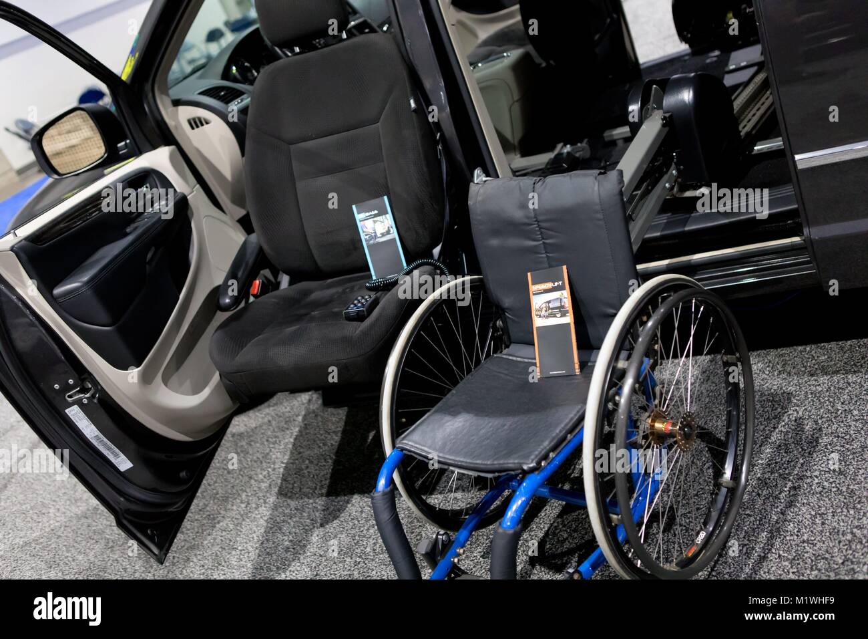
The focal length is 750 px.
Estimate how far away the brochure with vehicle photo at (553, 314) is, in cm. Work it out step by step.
Edges: (547, 268), (559, 376)
Physical span across the view ≈ 27.7 cm
Span in the image = √((559 − 547)² + (376 − 268)²) = 109 px
Depth = focal length × physical span / span in the image = 750 × 27.7 / 109 = 190.6 cm
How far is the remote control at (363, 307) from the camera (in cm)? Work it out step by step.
Edges: (348, 321), (375, 293)
Physical span across the view ≈ 11.8 cm
Span in the image = √((375 − 348)² + (321 − 293)²) = 39 px
Depth = focal length × physical span / span in the image = 750 × 11.8 / 39 = 226.9 cm
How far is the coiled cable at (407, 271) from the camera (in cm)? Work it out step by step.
Edges: (365, 284), (444, 265)
Physical span across the view ≈ 26.2 cm
Span in the image = √((444 − 365)² + (284 − 265)²) = 81 px
Depth = focal length × physical span / span in the image = 750 × 26.2 / 81 = 242.6 cm
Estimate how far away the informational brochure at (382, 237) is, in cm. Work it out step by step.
Edges: (369, 200), (391, 277)
Physical span across the view ≈ 27.7 cm
Span in the image = √((391 − 369)² + (277 − 200)²) = 80 px
Depth = focal length × physical span / span in the image = 750 × 27.7 / 80 = 259.7 cm
